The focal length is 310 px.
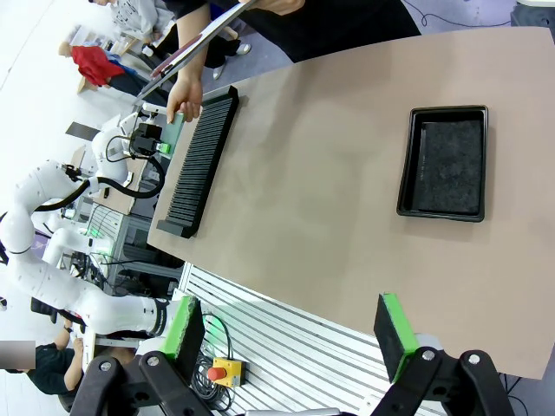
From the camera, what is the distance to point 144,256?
7.807 ft

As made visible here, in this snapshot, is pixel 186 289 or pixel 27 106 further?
pixel 27 106

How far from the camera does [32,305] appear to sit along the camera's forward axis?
10.744ft

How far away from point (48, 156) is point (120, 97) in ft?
5.029

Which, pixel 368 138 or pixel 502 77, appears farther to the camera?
pixel 368 138

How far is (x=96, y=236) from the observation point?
2.191 meters

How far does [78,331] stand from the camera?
189.9 centimetres

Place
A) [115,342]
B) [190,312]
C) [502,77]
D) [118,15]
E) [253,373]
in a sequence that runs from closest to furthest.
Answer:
1. [190,312]
2. [502,77]
3. [253,373]
4. [115,342]
5. [118,15]

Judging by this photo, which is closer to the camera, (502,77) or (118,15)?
(502,77)

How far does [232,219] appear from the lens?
77.5 cm

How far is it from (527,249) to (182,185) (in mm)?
917

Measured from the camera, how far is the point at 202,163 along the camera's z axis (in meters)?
0.913

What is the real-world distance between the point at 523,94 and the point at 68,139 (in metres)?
5.150

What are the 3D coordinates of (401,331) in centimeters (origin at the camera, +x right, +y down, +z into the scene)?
(4.6, 4.4, 10.4)

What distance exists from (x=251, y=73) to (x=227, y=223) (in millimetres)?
2419

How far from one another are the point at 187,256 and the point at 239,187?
26.3 cm

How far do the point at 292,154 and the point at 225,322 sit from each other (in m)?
0.550

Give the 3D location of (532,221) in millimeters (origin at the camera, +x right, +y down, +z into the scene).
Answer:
(354, 10, 333)

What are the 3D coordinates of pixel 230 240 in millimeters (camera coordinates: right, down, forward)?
(-119, 65, 761)

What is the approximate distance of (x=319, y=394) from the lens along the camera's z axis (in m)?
0.635

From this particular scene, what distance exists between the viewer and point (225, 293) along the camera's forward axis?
94.4 centimetres

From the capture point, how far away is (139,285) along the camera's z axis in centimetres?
235.0

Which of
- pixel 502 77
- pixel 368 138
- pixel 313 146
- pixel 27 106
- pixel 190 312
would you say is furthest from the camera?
pixel 27 106
